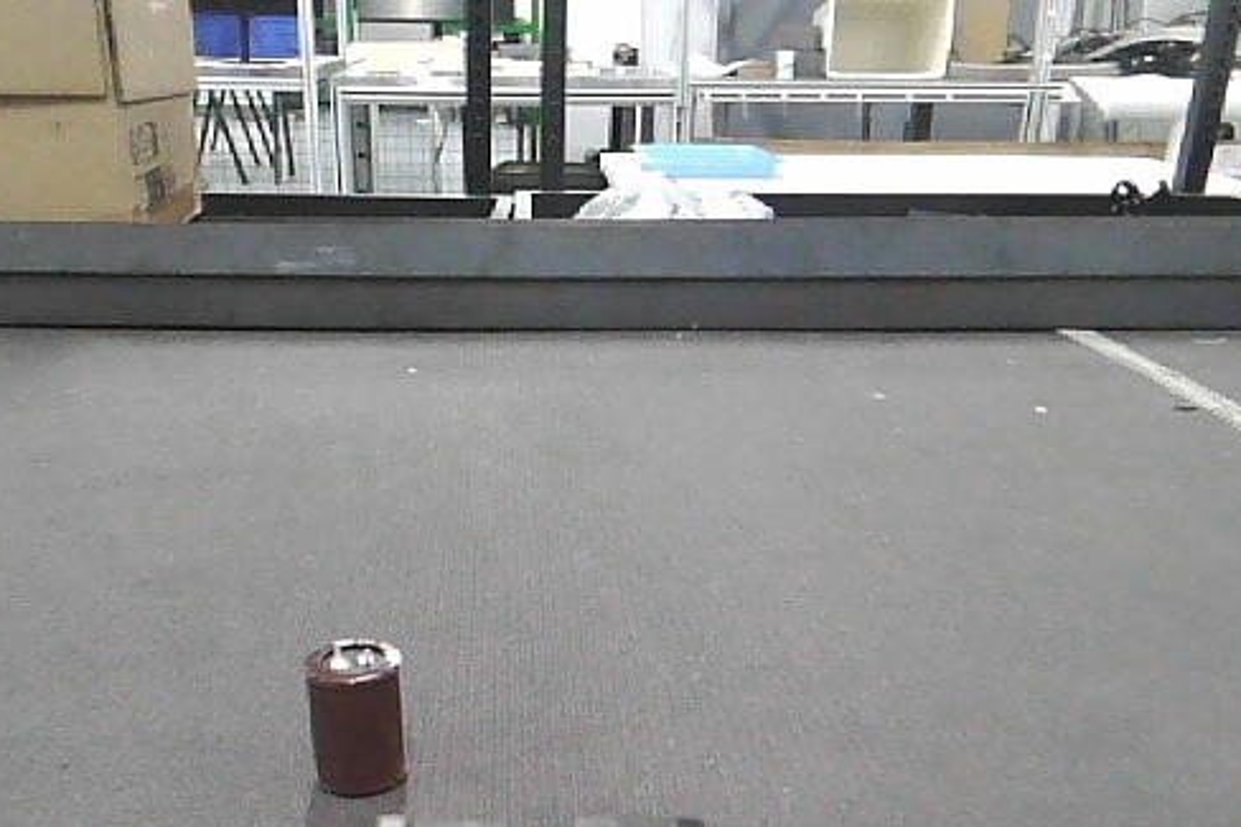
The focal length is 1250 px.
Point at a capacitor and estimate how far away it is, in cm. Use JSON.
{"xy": [357, 716], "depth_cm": 38.6}
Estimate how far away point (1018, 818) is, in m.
0.387
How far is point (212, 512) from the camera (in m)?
0.615
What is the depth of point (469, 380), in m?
0.827
